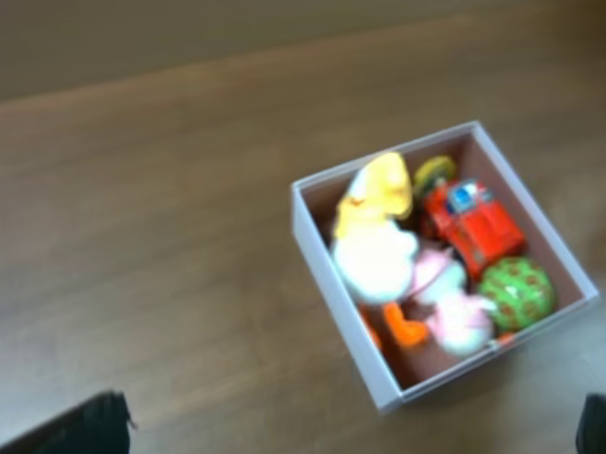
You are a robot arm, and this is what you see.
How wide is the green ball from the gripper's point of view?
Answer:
Approx. 0.049 m.
